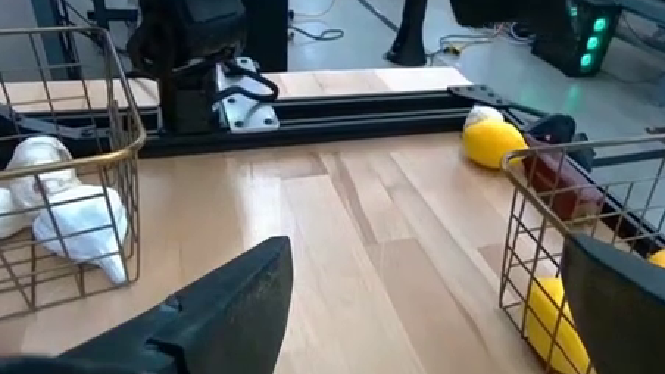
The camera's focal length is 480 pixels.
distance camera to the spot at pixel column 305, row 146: 52.5cm
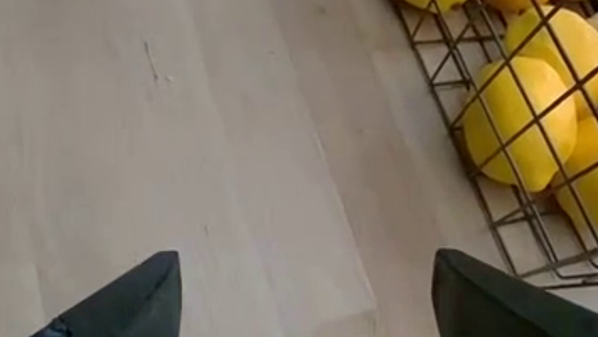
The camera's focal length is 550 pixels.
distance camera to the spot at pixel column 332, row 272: 26.1cm
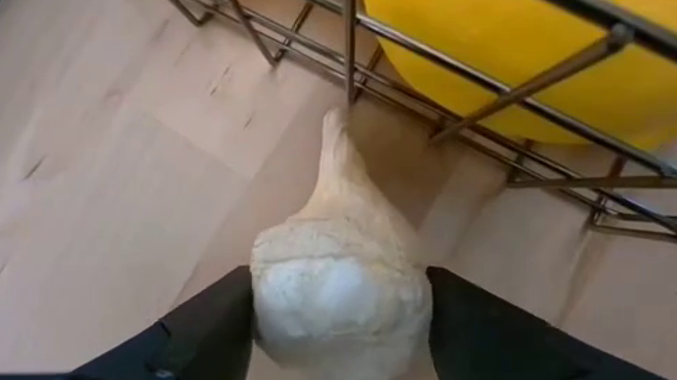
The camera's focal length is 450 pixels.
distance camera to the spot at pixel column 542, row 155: 13.0cm
